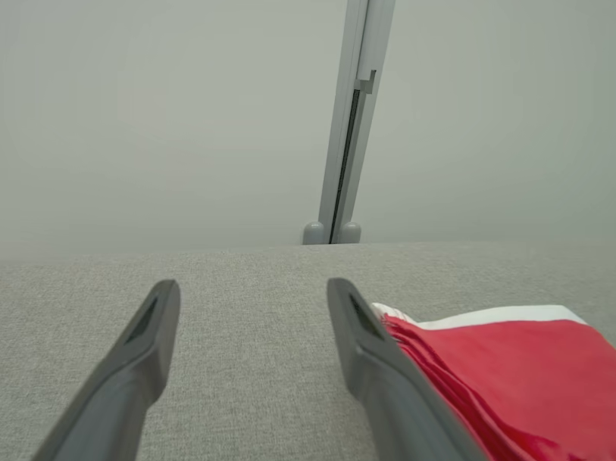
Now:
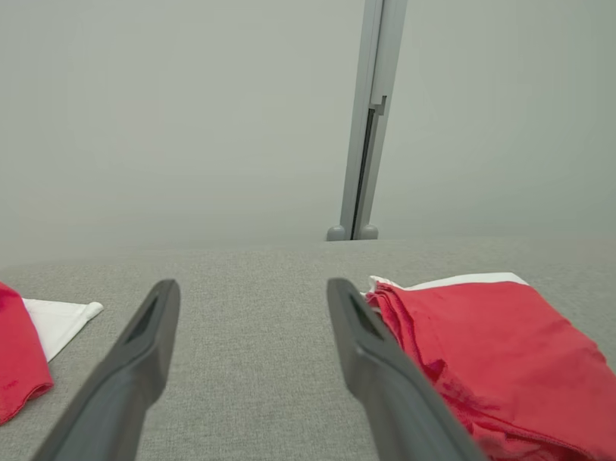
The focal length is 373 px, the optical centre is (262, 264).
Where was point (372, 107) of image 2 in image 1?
[358, 87]
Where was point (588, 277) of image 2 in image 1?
out of view
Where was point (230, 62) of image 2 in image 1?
[188, 21]
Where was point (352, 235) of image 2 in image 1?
[332, 233]
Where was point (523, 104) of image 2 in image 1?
[527, 88]
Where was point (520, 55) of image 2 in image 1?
[528, 31]
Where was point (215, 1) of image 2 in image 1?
out of view
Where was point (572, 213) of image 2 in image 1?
[569, 213]
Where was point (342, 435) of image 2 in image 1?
out of view
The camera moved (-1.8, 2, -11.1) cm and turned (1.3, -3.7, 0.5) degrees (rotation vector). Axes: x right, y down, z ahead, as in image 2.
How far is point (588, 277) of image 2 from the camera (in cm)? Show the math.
In image 1: out of view, so can't triangulate
Estimated depth ≈ 39.0 cm
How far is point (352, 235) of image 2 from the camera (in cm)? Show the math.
In image 1: (332, 233)
Lens distortion: small
Without the rotation = (332, 233) rotated by (-1.3, 3.7, -0.5) degrees = (357, 240)
Parallax in x = 357 - 352 = 5 px, too small to triangulate
Estimated depth ≈ 85.7 cm
